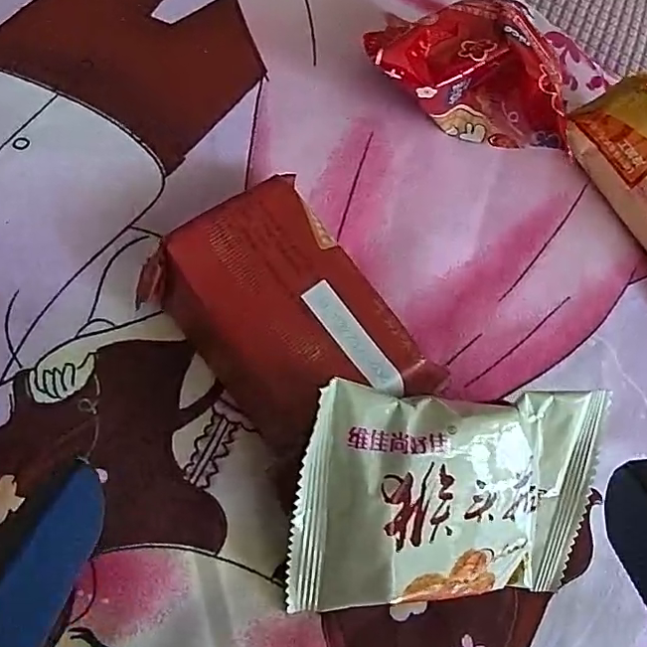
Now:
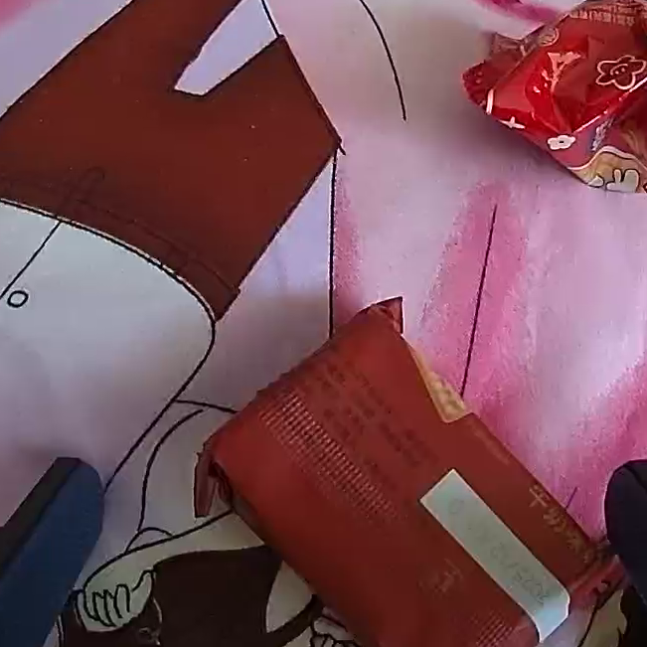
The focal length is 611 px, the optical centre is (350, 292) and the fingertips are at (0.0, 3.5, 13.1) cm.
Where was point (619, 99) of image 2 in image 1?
[472, 68]
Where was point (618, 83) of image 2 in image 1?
[474, 57]
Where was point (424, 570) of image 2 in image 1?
[301, 342]
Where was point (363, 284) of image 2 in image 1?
[270, 167]
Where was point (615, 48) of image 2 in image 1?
[477, 33]
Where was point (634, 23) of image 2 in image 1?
[495, 18]
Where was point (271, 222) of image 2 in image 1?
[211, 117]
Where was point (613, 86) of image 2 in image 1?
[470, 58]
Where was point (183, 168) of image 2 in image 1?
[152, 71]
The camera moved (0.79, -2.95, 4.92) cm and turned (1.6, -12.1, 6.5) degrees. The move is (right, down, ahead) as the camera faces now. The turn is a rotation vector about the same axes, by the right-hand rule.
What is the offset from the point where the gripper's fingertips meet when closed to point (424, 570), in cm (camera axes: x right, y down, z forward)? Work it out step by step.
Match in image 1: (301, 342)
Lens distortion: too large to triangulate
Depth ≈ 9.2 cm
Right of the camera ≈ 1.2 cm
Down from the camera ≈ 4.5 cm
Offset = (right, down, depth) - fingertips = (1.2, 4.5, 9.2) - (0.0, 3.5, 13.1) = (1.2, 1.0, -3.9) cm
Would the fingertips close on that exact spot? maybe
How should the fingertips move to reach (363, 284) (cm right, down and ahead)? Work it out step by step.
Match in image 1: (270, 167)
Lens distortion: small
With the camera's turn undone = (270, 167) rotated by (-1.6, 12.1, -6.5) degrees = (387, 188)
Disparity in y = 188 - 284 = -96 px
Pixels from centre = 188 - 292 = -104 px
Depth = (focal length × move down - pixels from centre × move ahead) / disparity = (611 × (-2.95) - (-104) × 4.92) / (-96) = (-1802.45 - (-511.68)) / (-96) = -1290.77 / (-96) = 13.4 cm
Right of the camera = (x - centre x) × depth / focal length = (363 - 350) × 13.4 / 611 = 0.3 cm
Down from the camera = (y - centre y) × depth / focal length = (284 - 292) × 13.4 / 611 = -0.2 cm
Offset = (right, down, depth) - fingertips = (0.3, -0.2, 13.4) - (0.0, 3.5, 13.1) = (0.3, -3.7, 0.3) cm
Would the fingertips close on that exact spot? no
